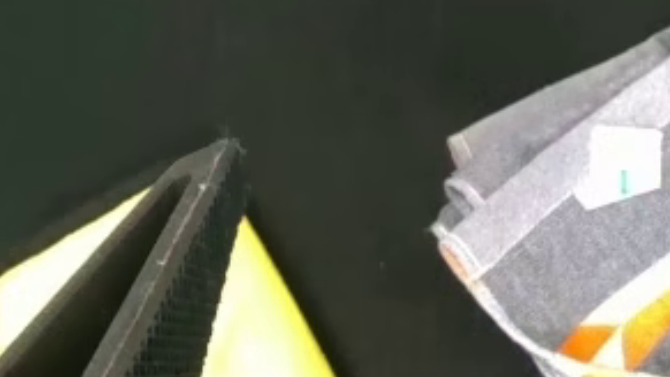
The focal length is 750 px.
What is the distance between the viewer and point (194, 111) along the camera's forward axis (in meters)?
0.373

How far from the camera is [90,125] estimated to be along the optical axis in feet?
1.217

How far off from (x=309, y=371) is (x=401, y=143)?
12.5cm

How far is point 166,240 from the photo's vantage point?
105 mm

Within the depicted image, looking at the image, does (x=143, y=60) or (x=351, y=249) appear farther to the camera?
(x=143, y=60)

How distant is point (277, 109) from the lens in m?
0.374

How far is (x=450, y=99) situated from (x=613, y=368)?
0.155m

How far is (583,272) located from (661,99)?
0.085m

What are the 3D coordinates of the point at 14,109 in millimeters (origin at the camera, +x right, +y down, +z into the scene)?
(-146, -37, 374)

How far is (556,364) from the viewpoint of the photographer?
0.993 ft

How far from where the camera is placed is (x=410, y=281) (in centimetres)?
34.5

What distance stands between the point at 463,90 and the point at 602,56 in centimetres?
8.0

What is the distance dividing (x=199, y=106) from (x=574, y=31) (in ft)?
0.652

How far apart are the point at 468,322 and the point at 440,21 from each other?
0.521 ft

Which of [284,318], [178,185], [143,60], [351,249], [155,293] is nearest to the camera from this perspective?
[155,293]

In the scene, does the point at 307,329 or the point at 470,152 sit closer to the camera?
the point at 307,329

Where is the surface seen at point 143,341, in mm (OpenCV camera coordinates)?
(-21, 18, 90)

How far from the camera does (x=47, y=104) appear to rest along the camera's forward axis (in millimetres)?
375

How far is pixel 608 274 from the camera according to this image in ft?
1.013

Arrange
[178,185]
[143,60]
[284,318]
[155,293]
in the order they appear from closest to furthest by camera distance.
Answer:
1. [155,293]
2. [178,185]
3. [284,318]
4. [143,60]

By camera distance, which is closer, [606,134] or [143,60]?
[606,134]

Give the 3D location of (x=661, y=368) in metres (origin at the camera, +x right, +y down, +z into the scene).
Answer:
(0.143, 0.079, 0.306)

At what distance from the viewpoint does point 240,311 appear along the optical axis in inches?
11.84
